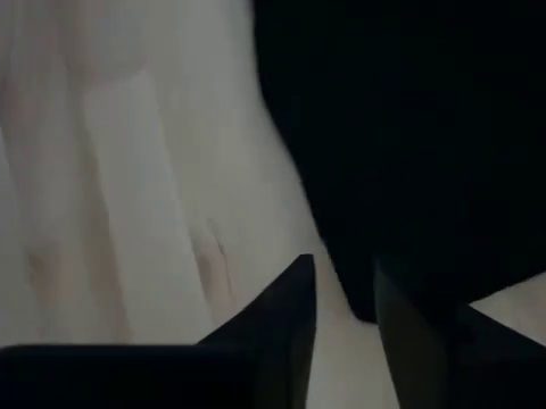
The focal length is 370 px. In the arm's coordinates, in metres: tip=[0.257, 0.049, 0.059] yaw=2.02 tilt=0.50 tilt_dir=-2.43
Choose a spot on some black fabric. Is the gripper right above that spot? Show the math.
Black fabric: pixel (472, 117)
Going straight down, the gripper lands at: (352, 261)
Gap right in the picture ≈ 0.061 m
Gap up in the picture ≈ 0.071 m
Picture right, in the arm's axes = (cos(yaw), sin(yaw)) = (cos(2.02), sin(2.02)) = (-0.434, 0.901)
Picture up, in the arm's axes = (-sin(yaw), cos(yaw)) = (-0.901, -0.434)
Move = gap right * picture right + gap up * picture up = 0.061 * (-0.434, 0.901) + 0.071 * (-0.901, -0.434) = (-0.090, 0.024) m
Goal = tip + move = (0.257, 0.049) + (-0.090, 0.024) = (0.167, 0.073) m
Length of the move = sqrt((-0.090)^2 + 0.024^2) = 0.093 m
Lined up (within 0.02 m)? 0.093 >= 0.02, so no
